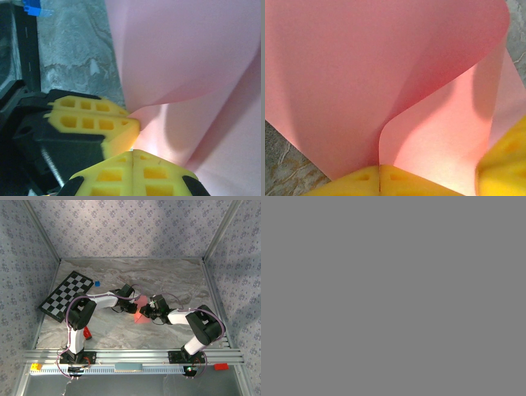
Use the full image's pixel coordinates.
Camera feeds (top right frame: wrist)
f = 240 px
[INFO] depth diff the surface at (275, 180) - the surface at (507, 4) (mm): -38
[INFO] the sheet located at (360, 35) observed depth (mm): 82
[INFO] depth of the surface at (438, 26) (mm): 97
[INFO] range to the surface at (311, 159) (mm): 81
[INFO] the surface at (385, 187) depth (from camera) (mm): 73
